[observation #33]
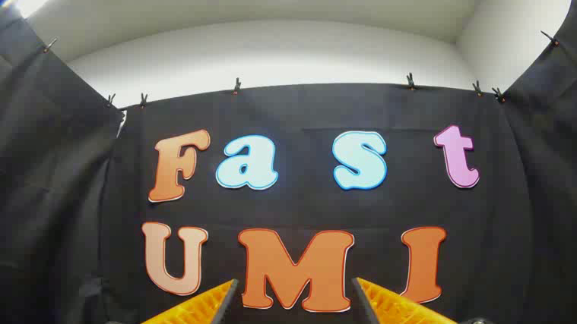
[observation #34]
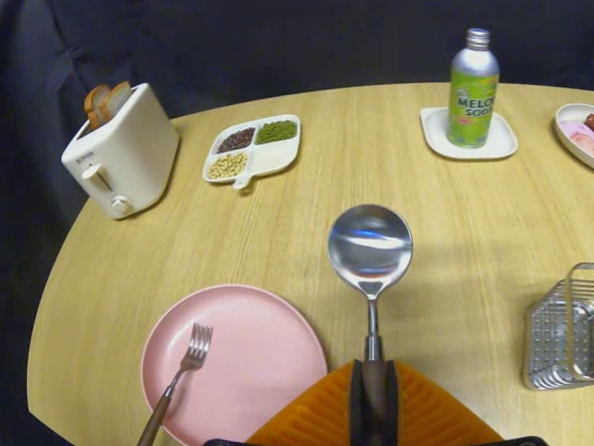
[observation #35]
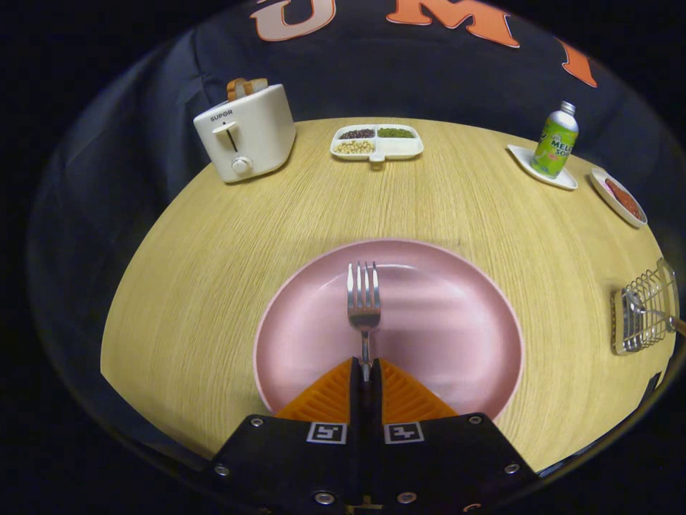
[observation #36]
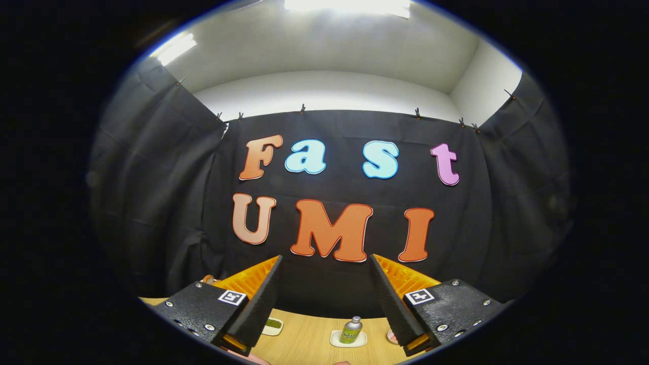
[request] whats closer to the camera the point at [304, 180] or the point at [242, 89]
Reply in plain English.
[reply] That's the point at [304, 180].
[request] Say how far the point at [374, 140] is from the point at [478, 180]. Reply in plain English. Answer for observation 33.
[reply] Estimated: 44.6cm.
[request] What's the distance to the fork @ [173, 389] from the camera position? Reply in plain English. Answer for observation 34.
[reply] Estimated at 27.9cm.
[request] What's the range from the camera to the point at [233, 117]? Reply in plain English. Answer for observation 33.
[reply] I'd say 98.6cm.
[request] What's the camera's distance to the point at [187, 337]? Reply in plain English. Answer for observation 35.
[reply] I'd say 20.5cm.
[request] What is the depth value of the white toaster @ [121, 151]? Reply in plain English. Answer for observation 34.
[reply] The camera is 42.3cm from the white toaster @ [121, 151].
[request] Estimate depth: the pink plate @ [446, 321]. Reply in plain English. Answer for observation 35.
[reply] That's 17.4cm.
